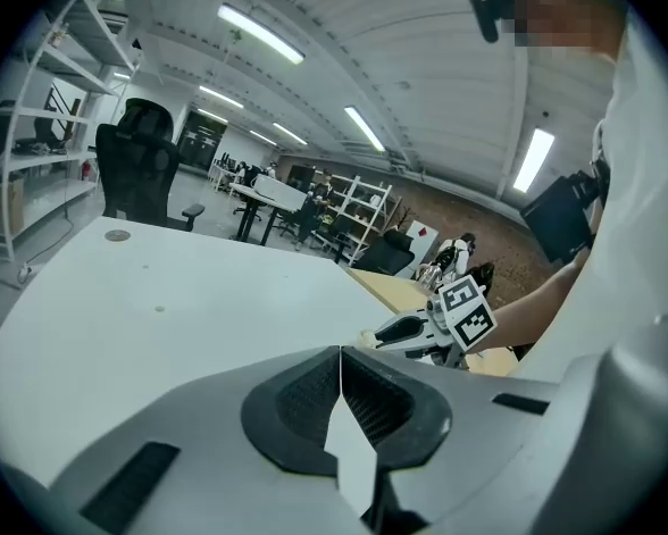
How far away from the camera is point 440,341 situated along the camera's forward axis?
0.725ft

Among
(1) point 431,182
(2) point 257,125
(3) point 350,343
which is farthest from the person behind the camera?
(2) point 257,125

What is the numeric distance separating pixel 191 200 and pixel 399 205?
15.379 feet

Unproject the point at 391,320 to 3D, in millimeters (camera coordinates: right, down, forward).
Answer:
(110, 103, 313)

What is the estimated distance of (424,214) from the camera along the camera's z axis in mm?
3485

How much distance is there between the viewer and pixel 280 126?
3.962 meters

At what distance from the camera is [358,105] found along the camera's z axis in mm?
2333

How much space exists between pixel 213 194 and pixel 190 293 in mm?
5333

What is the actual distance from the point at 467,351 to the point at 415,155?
4136mm

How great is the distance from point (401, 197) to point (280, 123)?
13.755 feet

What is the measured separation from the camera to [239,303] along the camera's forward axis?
0.272 meters

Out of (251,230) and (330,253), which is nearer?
(251,230)

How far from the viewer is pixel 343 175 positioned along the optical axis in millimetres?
4948

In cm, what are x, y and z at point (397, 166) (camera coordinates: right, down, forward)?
(145.2, -233.6, 348.6)

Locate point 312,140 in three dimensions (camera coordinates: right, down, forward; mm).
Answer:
(-676, -4025, 4670)

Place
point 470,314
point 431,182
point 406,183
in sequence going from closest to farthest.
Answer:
point 470,314 → point 431,182 → point 406,183

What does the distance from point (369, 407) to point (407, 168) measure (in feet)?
14.350

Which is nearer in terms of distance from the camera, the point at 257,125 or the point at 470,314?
the point at 470,314

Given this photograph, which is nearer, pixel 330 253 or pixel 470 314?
pixel 470 314

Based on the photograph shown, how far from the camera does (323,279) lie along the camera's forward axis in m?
0.536

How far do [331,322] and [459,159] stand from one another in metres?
3.645

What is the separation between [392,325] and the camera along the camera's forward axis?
300mm

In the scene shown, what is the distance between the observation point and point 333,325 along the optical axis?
34.8 centimetres
